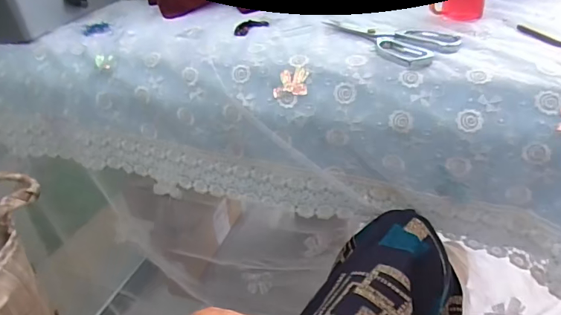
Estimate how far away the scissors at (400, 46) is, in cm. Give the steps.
Edge pixels: (322, 22), (461, 38)
True size across the view ≈ 17.7 cm
Size in the image = √((461 − 322)² + (38 − 22)²) = 140 px
Focal length ≈ 440 px
Distance = focal length × true size / size in the image = 440 × 17.7 / 140 = 55.6 cm
